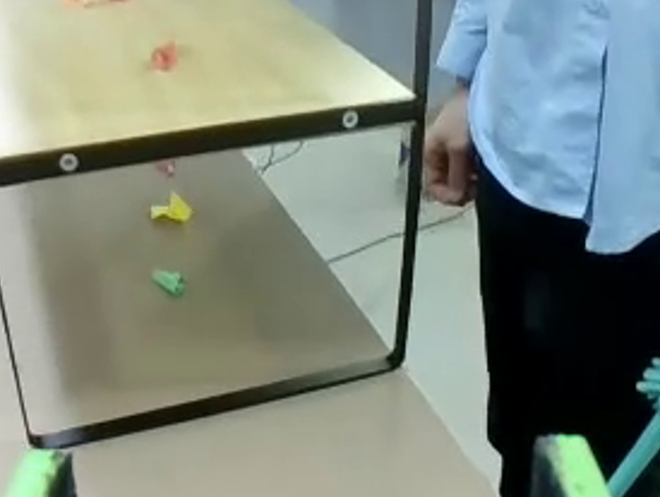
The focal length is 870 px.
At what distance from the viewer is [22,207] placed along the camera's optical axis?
63.5 cm

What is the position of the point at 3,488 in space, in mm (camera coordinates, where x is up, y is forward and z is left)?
(-120, 392, 157)

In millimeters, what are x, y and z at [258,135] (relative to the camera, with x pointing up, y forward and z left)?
(50, 377, 31)

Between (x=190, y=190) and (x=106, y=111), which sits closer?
(x=106, y=111)

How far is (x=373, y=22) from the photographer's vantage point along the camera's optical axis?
3.29 meters

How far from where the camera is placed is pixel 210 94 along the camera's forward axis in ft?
1.31

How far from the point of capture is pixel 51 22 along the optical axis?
505 mm

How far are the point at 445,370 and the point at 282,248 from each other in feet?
4.34

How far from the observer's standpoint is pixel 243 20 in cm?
50.1

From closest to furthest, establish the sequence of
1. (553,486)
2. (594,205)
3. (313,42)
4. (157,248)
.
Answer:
(553,486) → (313,42) → (157,248) → (594,205)

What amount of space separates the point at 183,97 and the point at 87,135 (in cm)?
5.6

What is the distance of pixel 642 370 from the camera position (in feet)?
2.32

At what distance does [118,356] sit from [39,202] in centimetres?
20.9

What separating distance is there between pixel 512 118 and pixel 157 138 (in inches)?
16.15

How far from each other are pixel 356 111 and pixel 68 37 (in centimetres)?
19.3

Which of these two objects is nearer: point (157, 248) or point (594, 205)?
point (157, 248)

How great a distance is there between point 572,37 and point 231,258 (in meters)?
0.30

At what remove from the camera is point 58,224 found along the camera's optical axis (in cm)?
61.4

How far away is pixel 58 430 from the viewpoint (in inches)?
16.66

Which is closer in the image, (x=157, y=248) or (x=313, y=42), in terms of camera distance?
(x=313, y=42)

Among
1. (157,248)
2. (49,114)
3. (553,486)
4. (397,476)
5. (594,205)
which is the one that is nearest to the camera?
(553,486)

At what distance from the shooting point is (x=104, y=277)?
558 mm

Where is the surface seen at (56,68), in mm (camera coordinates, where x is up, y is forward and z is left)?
(93, 427, 142)
